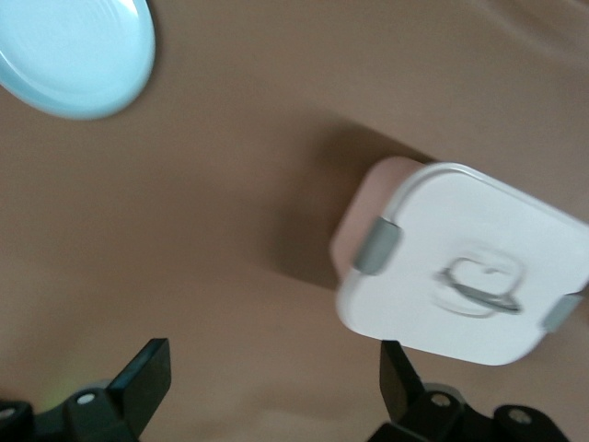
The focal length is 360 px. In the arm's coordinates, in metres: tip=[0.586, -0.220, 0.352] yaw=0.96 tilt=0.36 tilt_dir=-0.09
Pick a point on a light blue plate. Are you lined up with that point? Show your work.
Light blue plate: at (76, 57)
Where the gripper would land: (240, 172)
Gap right in the image ≈ -0.172 m
Gap up in the image ≈ 0.147 m
Image right, in the arm's axes = (cos(yaw), sin(yaw)) = (cos(0.96), sin(0.96)) = (0.574, 0.819)
Image up, in the arm's axes = (-sin(yaw), cos(yaw)) = (-0.819, 0.574)
Move = gap right · image right + gap up · image up = -0.172 · (0.574, 0.819) + 0.147 · (-0.819, 0.574) = (-0.219, -0.056) m
Target = tip + move = (0.586, -0.220) + (-0.219, -0.056) = (0.367, -0.276) m
Distance to move = √((-0.219)² + (-0.056)²) = 0.226 m
Lined up (within 0.02 m)? 0.226 ≥ 0.02, so no
